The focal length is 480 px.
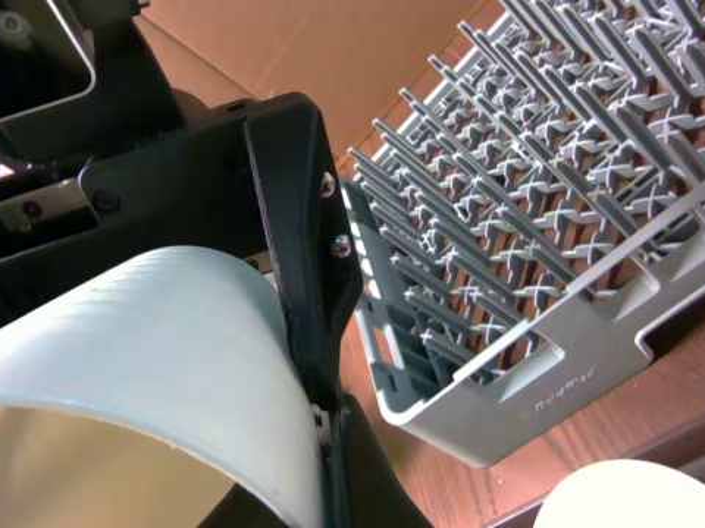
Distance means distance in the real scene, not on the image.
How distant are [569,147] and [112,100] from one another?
0.439 metres

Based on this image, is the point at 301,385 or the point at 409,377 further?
the point at 409,377

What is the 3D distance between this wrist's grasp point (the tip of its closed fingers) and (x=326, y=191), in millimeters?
62

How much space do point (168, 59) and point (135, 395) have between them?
874 millimetres

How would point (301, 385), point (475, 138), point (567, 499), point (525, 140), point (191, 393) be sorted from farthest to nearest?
point (475, 138)
point (525, 140)
point (567, 499)
point (301, 385)
point (191, 393)

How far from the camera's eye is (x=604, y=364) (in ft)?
1.111

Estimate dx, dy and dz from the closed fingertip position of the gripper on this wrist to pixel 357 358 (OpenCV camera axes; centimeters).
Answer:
(1.3, 8.3, 50.0)

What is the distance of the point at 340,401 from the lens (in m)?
0.091

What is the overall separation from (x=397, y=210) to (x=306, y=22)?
40.3 cm

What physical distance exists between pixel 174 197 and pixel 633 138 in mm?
364

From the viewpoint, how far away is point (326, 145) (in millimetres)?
129

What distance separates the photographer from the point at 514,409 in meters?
0.357

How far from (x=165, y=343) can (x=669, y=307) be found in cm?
33.2

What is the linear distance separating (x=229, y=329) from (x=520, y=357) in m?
0.309

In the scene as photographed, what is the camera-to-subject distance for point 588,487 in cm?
28.9

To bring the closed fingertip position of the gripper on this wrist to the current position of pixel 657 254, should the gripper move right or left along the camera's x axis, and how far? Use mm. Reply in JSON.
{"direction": "right", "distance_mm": 188}

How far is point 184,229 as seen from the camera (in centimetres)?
14.2

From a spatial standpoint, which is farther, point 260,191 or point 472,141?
point 472,141

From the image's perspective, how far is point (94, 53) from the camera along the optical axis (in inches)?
4.88

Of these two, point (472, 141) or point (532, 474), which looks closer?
point (532, 474)

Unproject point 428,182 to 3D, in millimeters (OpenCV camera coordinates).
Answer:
(93, -102, 606)

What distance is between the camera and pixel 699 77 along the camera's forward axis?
34.5 cm

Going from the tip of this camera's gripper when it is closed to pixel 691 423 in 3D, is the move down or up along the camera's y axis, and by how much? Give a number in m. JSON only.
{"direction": "down", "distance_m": 0.063}

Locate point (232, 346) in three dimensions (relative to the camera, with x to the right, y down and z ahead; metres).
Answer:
(-0.021, 0.015, 0.084)

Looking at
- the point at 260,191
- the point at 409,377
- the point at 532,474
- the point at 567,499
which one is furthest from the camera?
the point at 409,377

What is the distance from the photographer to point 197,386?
6.9 centimetres

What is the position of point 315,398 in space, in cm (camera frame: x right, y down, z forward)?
(-0.7, 2.6, 9.2)
